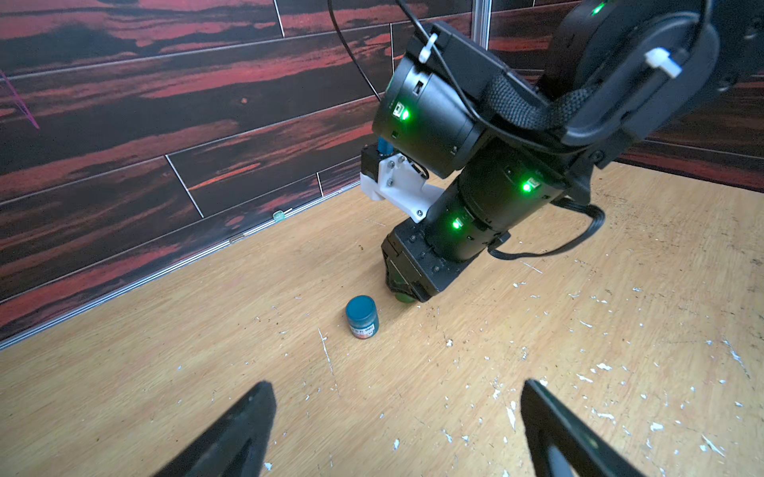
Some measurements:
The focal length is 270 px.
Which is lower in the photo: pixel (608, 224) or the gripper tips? the gripper tips
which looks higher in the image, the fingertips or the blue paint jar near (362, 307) the blue paint jar near (362, 307)
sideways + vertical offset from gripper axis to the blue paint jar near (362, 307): 3.1 centimeters to the left / 10.1 centimeters down
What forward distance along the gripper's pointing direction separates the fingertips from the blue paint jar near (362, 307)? about 16.5 centimeters
